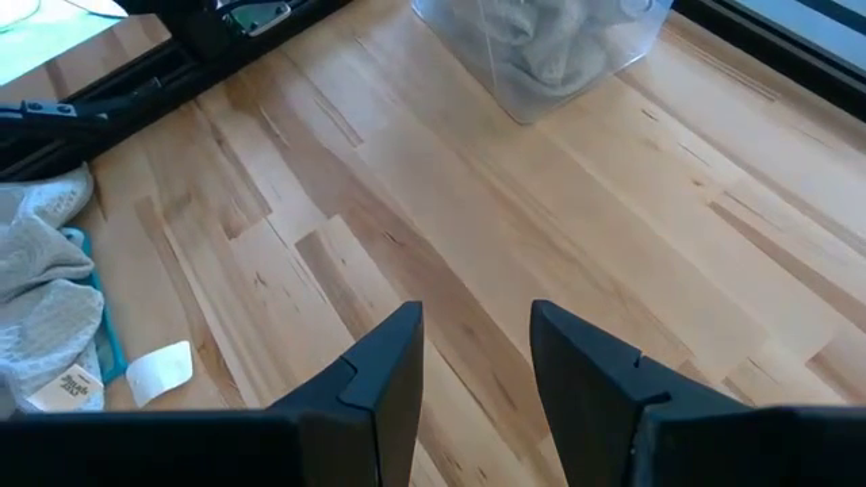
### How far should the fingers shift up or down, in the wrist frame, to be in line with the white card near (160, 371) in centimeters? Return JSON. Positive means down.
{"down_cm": 14.5}

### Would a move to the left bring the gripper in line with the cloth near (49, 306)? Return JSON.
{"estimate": true}

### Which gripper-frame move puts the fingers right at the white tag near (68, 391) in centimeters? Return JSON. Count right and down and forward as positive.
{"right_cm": -26.7, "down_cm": 14.2, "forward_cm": 14.6}

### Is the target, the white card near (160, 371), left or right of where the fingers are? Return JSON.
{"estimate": "left"}

